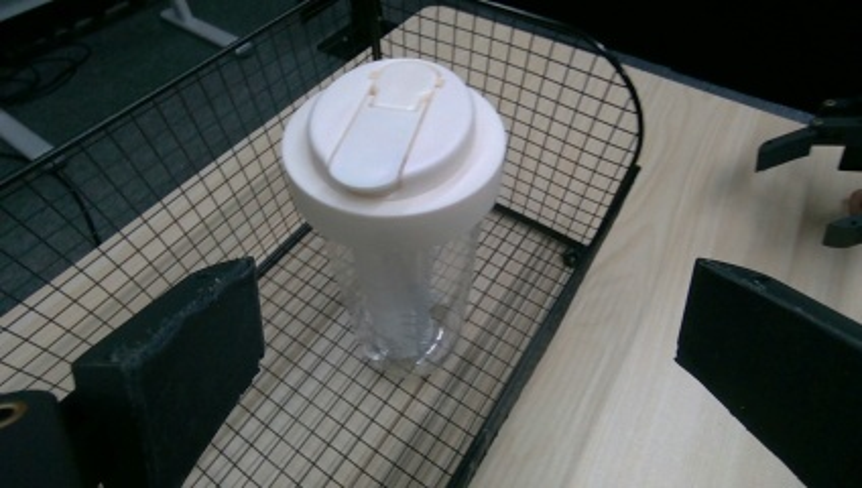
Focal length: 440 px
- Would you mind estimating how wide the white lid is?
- 80 millimeters.
